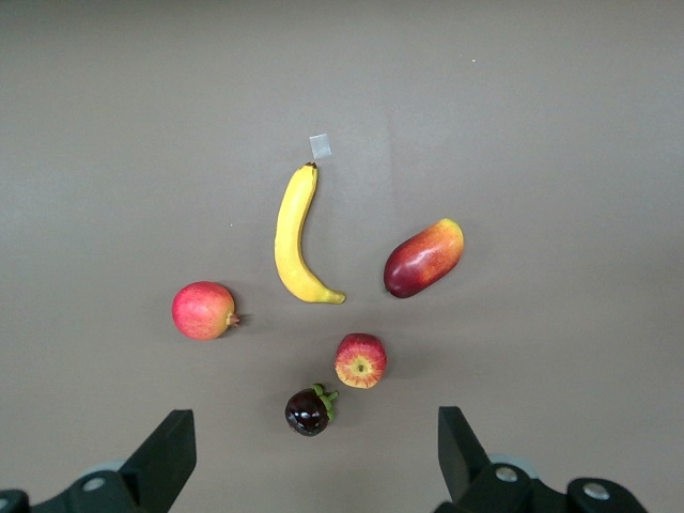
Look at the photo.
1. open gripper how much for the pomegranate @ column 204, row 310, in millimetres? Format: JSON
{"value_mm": 79}
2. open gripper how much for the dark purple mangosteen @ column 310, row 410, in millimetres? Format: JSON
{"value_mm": 63}
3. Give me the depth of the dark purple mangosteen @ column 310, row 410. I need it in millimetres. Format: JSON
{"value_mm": 545}
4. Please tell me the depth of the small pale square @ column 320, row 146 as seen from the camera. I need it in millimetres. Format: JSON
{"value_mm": 554}
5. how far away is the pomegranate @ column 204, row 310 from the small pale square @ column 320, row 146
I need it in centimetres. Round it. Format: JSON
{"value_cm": 26}
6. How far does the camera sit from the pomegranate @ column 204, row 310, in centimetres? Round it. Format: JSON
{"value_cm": 52}
